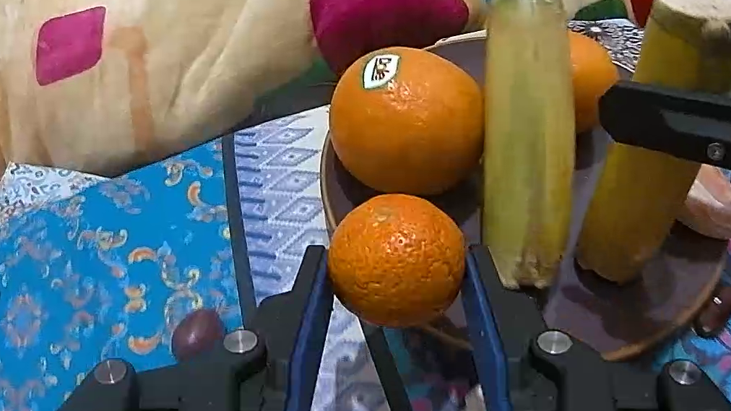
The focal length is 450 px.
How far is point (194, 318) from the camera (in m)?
0.15
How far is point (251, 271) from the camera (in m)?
0.18
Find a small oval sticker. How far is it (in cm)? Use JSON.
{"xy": [380, 69], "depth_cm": 16.7}
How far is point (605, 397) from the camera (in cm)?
6.0
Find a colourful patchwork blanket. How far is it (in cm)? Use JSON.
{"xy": [131, 27], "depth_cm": 36.7}
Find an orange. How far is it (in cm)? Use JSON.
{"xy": [396, 261], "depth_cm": 10.1}
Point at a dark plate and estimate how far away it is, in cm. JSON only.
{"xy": [616, 320], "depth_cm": 14.2}
